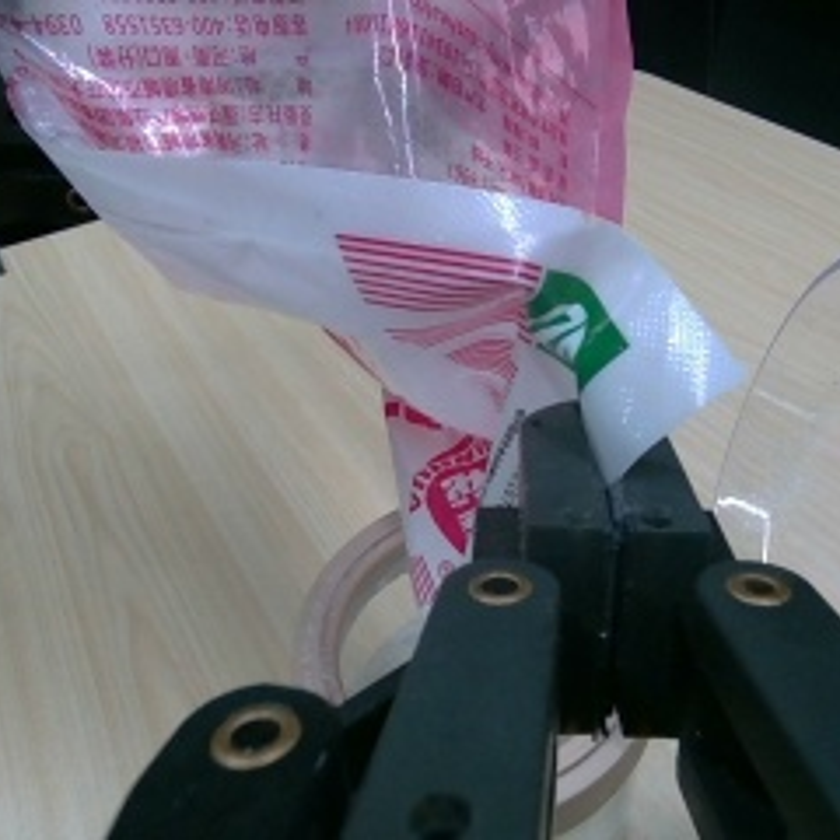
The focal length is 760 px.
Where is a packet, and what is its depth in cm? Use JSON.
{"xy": [414, 208], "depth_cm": 9.6}
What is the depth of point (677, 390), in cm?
9.7
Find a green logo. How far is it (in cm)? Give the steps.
Position in the image: (575, 334)
Edge pixels: (539, 292), (608, 362)
Span in the image = sqrt((608 - 539)^2 + (362 - 292)^2) = 98 px
Real span ≈ 1.3 cm
Depth = focal length * real span / span in the image = 760 * 1.3 / 98 = 10.1 cm
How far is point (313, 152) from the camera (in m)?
0.124
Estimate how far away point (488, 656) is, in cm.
6.4
